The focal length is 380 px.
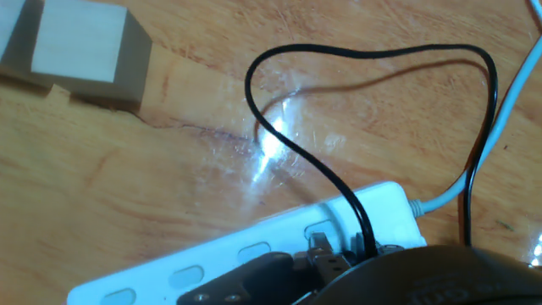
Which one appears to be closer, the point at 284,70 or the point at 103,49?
the point at 103,49

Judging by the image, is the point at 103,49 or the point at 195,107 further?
the point at 195,107

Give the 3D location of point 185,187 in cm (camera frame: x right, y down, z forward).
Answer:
(-6.5, 2.4, 27.1)

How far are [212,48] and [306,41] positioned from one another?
69 mm

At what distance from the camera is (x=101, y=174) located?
0.27 metres

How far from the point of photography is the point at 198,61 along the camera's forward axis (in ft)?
0.92

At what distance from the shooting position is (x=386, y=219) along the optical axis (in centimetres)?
19.9

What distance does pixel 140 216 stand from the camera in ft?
0.88

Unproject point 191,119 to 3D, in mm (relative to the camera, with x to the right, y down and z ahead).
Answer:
(-61, -25, 277)

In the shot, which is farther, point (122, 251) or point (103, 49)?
point (122, 251)

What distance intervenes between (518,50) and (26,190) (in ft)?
1.21

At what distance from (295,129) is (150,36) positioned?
0.13m

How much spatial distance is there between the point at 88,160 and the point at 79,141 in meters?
0.01

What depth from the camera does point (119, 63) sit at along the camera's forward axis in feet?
0.77

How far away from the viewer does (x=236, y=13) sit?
28.5cm

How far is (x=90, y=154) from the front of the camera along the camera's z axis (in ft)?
0.90

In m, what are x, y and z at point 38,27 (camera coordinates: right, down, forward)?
(-0.149, -0.079, 0.241)

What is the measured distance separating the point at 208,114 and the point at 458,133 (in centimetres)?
18.0

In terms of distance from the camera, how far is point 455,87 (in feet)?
0.92

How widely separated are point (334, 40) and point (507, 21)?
0.13 meters

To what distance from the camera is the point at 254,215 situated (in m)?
0.27
